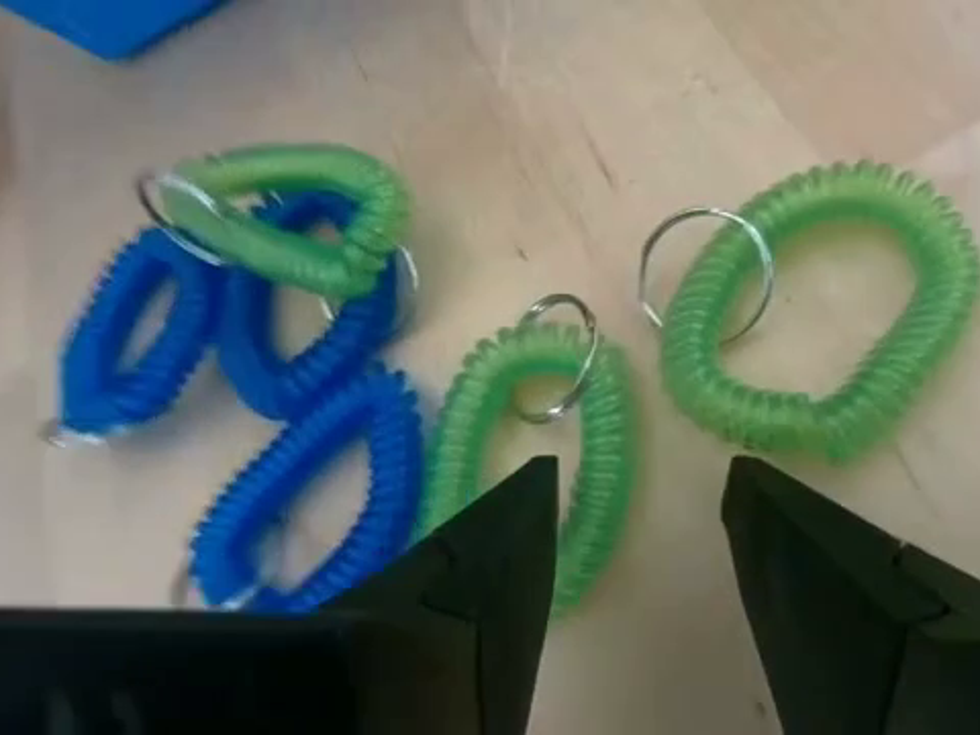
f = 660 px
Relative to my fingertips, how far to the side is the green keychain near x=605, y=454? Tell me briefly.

Roughly 0.3 in to the left.

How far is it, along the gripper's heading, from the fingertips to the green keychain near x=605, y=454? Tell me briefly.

About 0.3 in.

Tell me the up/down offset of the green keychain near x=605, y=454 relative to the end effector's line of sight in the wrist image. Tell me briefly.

Target offset 0.1 in up.

